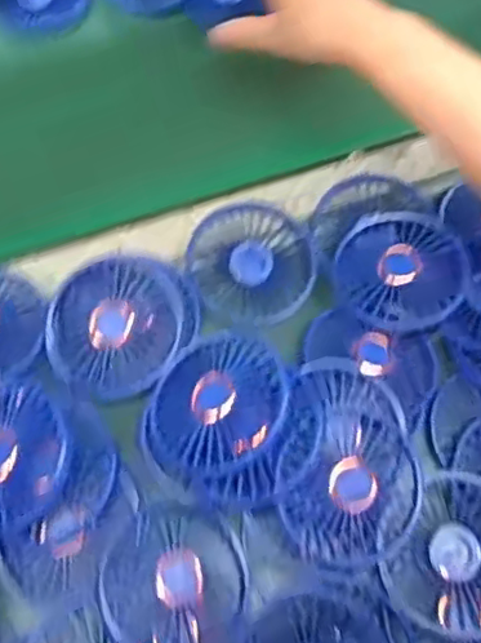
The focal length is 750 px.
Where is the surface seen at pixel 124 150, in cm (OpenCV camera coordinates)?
(-11.5, -16.9, 72.9)

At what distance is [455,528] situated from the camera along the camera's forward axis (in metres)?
0.459

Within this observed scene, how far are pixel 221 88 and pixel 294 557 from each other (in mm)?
462

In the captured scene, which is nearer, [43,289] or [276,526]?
[276,526]

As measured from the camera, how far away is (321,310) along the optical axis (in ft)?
1.677

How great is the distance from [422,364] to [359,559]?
133mm

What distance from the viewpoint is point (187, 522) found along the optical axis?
18.04 inches

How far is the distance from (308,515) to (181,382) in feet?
0.356

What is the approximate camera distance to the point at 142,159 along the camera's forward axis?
29.00 inches

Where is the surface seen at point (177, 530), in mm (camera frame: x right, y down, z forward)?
(-38, 123, 456)

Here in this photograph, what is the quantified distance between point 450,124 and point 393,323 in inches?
5.17

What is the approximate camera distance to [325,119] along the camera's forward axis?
2.358ft

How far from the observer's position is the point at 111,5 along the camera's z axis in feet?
1.966

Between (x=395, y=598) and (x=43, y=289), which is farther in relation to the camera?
(x=43, y=289)

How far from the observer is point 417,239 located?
0.515 m

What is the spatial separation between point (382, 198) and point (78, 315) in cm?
22.8

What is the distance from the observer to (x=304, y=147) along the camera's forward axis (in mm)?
732

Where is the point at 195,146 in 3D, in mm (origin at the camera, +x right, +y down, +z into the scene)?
(-46, -176, 743)

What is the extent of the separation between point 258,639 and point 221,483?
0.300 ft

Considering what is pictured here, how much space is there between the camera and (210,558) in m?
0.456
